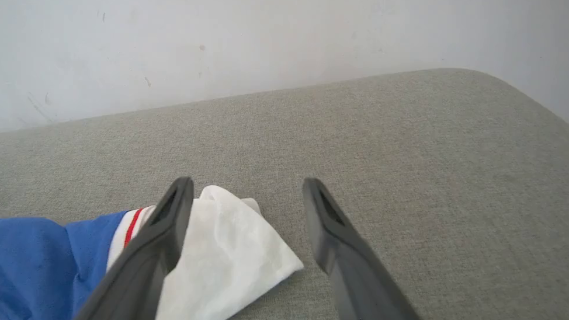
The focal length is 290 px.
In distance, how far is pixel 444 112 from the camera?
347 mm

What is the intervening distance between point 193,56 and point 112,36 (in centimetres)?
14.6

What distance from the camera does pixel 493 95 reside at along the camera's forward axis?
382mm

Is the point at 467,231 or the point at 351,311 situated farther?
the point at 467,231

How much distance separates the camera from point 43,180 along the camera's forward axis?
0.953ft

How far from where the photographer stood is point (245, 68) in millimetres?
531

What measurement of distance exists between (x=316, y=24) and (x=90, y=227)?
1.472ft

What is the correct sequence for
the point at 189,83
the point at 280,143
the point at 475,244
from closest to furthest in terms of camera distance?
the point at 475,244 < the point at 280,143 < the point at 189,83

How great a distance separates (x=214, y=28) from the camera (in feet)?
1.564

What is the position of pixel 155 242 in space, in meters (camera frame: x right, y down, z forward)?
(-0.035, 0.022, 0.075)

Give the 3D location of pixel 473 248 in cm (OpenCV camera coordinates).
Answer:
(12.9, 6.1, 21.6)

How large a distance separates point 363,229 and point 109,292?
19.5 cm

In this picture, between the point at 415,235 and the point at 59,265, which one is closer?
the point at 59,265

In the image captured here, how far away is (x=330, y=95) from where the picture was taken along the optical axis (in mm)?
402

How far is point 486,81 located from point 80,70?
675mm

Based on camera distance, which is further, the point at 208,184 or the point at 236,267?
the point at 208,184

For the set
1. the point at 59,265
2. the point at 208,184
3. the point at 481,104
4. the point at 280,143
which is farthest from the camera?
the point at 481,104

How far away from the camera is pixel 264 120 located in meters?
0.354

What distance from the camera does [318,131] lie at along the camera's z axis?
1.075ft

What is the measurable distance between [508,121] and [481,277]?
0.691 ft

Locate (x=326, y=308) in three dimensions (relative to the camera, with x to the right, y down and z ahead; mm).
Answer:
(26, 93, 188)

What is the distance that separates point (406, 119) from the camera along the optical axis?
33.7cm

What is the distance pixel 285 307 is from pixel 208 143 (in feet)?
0.643
